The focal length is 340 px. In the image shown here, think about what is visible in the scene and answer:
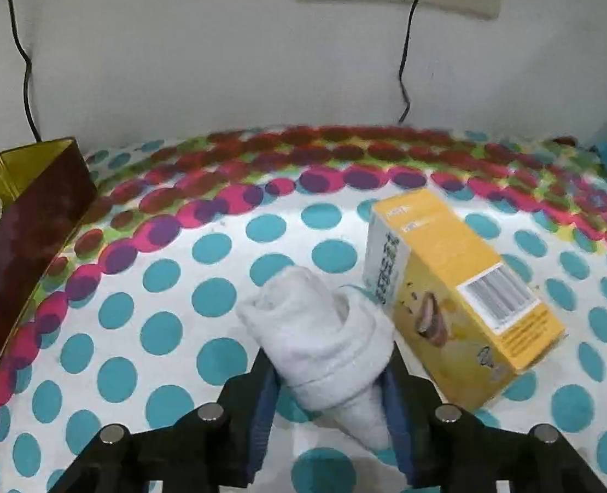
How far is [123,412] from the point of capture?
12.5cm

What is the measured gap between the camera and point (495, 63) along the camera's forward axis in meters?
0.234

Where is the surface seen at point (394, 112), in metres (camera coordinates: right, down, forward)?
(0.081, -0.123, 0.283)

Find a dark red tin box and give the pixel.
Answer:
(1, 264)

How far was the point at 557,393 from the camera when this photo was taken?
0.113 m

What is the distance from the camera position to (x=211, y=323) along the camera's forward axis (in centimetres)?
15.8

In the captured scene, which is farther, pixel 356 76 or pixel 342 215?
pixel 356 76

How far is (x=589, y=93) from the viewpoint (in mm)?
230

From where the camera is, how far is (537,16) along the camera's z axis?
18.9 centimetres

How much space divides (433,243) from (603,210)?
0.224 m

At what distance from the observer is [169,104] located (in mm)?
278

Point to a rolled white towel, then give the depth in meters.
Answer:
[321, 346], 0.097 meters

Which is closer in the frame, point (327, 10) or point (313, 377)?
point (313, 377)

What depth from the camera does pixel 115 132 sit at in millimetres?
296

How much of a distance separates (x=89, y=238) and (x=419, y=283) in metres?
0.216

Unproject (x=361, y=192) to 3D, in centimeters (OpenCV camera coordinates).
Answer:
(3.8, -3.6, 21.9)

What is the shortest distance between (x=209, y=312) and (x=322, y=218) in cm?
8.7

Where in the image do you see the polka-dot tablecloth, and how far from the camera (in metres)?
[203, 297], 0.169 metres

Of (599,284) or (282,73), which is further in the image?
(282,73)

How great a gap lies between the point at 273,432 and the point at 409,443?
2.82 inches

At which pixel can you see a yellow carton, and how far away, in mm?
(460, 286), 102 mm
